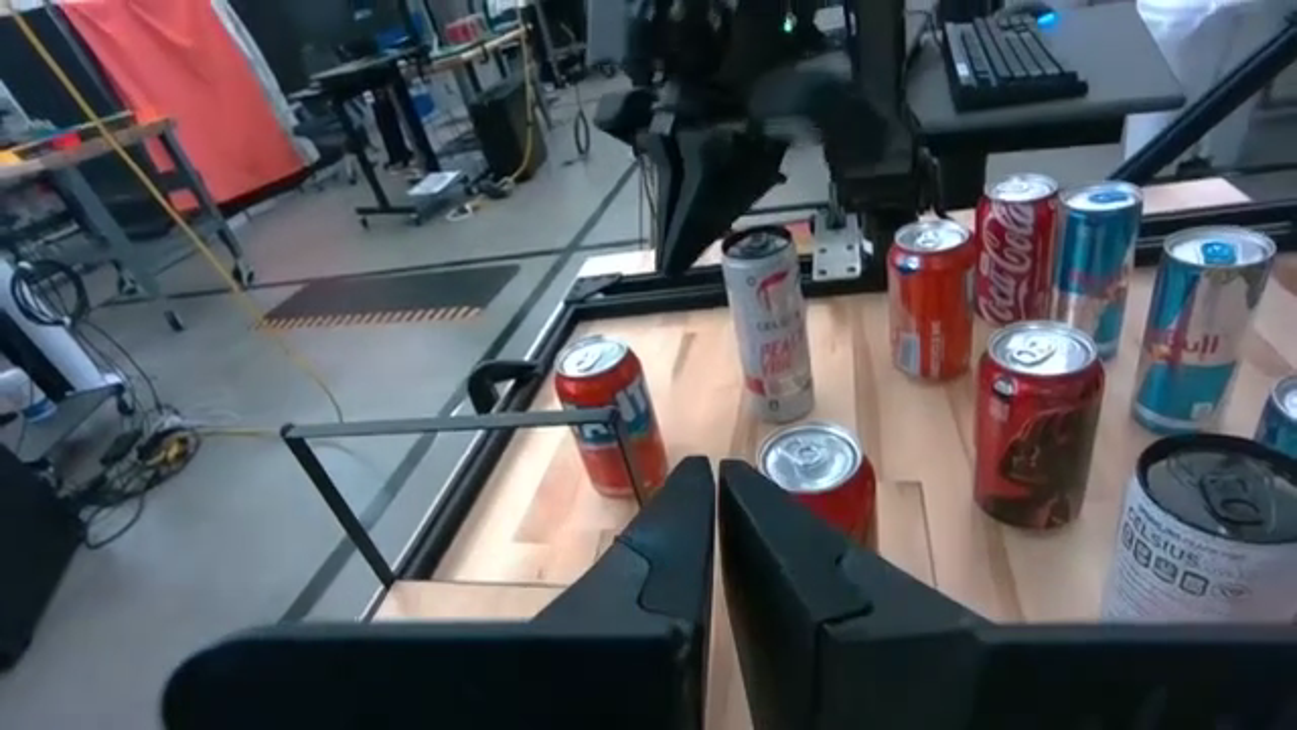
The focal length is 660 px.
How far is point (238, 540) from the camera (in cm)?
201.4
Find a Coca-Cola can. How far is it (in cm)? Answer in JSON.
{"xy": [758, 264], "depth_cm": 47.8}
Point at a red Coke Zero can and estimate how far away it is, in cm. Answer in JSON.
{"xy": [813, 459], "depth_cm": 33.8}
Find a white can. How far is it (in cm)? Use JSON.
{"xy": [1204, 556], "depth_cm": 22.6}
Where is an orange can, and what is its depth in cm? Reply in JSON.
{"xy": [935, 252], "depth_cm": 49.5}
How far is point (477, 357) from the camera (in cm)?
263.6
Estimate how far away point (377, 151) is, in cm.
511.9
